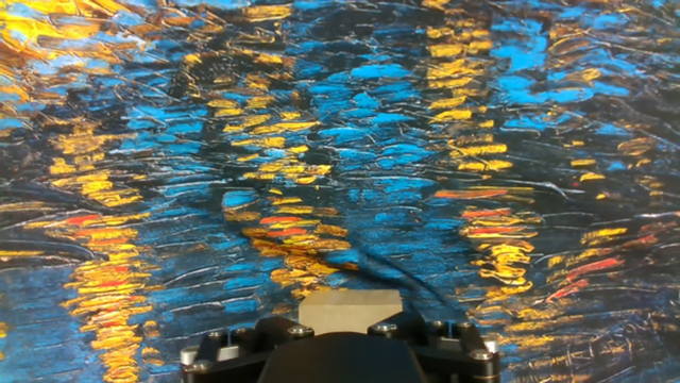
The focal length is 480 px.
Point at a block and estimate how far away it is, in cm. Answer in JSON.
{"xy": [336, 310], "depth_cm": 27.5}
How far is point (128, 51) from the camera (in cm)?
35.4
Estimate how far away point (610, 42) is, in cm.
33.0
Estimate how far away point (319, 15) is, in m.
0.35
